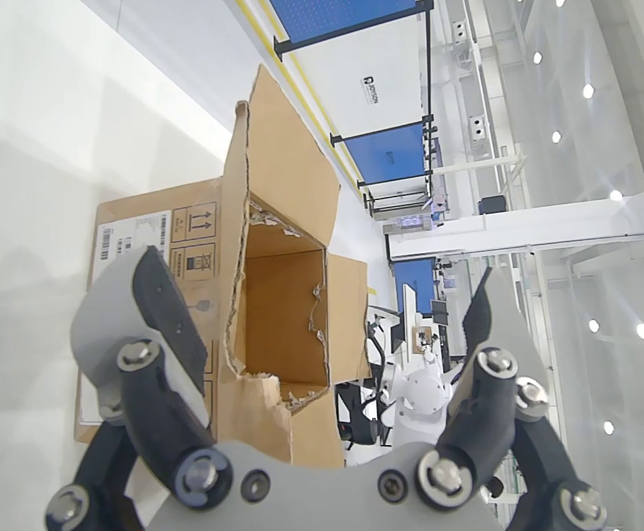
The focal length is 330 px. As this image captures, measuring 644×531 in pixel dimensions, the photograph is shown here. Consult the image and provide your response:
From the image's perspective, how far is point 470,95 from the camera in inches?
229.84

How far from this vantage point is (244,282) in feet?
2.006

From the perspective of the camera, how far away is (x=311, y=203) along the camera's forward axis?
1.527ft

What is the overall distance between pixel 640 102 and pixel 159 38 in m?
6.289

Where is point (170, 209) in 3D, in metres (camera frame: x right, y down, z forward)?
(-0.141, -0.052, 0.300)

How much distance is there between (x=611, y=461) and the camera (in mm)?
5197

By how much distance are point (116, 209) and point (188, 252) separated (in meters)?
0.112

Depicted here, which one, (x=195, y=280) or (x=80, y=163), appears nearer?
(x=195, y=280)

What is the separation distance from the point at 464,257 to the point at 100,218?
6696mm

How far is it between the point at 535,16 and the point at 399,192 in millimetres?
4291

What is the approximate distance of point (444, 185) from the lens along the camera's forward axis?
20.480 feet

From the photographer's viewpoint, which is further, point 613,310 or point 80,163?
point 613,310

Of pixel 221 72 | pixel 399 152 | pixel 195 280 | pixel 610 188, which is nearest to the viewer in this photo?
pixel 195 280

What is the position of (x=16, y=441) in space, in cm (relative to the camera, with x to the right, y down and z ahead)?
(-25.0, 14.4, 25.4)

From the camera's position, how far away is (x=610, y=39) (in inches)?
174.92

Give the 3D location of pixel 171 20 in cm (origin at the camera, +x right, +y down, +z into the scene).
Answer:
(-65.3, -105.3, 133.4)

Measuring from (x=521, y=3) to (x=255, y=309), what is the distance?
812.9 centimetres

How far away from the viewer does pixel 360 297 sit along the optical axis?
2.126 feet

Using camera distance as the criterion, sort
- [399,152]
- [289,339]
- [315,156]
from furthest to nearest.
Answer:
[399,152]
[289,339]
[315,156]

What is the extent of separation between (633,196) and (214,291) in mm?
5980

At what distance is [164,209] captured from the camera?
0.303 metres

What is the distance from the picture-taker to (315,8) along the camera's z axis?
208.9 centimetres

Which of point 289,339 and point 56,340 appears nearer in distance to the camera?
point 56,340
